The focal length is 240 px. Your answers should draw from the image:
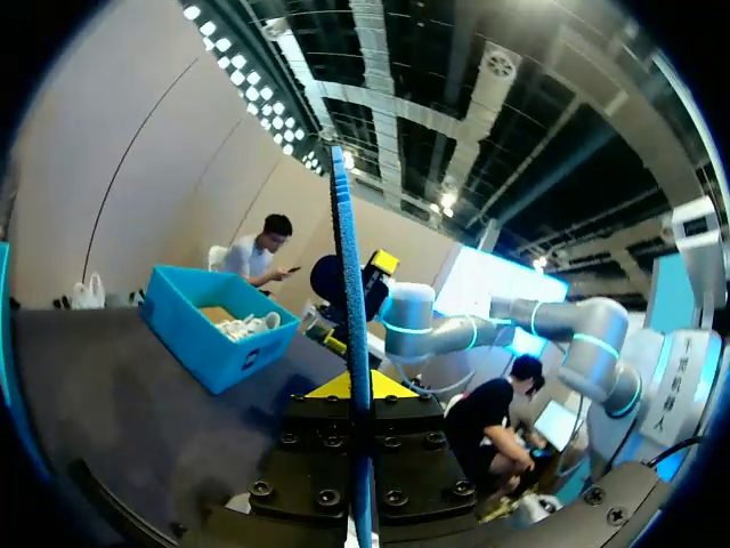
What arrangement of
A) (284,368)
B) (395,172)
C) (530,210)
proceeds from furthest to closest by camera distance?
(395,172) → (530,210) → (284,368)

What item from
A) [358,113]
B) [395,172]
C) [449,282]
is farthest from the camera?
[395,172]

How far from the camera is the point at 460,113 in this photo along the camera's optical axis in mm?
3777

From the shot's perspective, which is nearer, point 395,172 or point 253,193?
point 253,193

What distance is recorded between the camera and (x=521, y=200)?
4693 millimetres

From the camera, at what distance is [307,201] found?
257.4 cm

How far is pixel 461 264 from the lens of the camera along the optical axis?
2074 mm

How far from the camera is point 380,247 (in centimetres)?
248.2

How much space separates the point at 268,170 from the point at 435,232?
1.84 m

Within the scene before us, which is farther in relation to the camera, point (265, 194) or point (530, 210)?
point (530, 210)

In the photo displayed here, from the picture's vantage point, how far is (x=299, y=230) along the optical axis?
8.665 feet

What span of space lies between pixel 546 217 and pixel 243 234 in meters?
6.39

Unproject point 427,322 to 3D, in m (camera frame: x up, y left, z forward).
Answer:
(-0.093, -0.140, 0.507)

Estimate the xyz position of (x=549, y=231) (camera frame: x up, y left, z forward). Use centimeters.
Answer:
(128.5, -495.3, 492.1)

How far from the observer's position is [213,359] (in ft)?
1.24

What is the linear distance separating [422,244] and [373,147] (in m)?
5.39

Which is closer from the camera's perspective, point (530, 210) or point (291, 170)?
point (291, 170)

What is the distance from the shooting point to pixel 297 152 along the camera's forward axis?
21.083 ft

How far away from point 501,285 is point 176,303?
6.572 ft

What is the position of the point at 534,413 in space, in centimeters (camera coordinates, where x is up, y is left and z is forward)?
(-143.3, -182.9, 178.8)

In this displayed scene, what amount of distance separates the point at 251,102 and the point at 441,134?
15.076 ft

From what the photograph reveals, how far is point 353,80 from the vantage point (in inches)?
158.33

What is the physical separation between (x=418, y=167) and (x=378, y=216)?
4.76m
